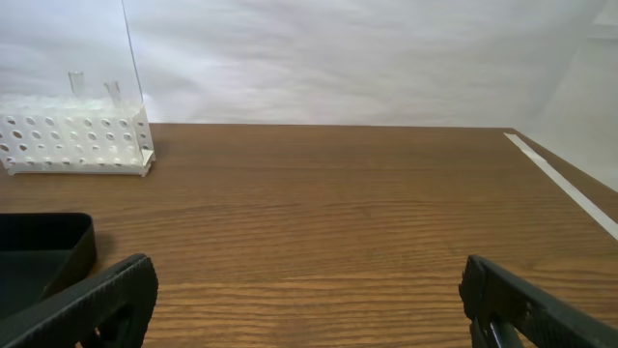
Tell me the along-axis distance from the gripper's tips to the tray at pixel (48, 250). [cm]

13.5 cm

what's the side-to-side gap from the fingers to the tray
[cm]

27.0 cm to the left

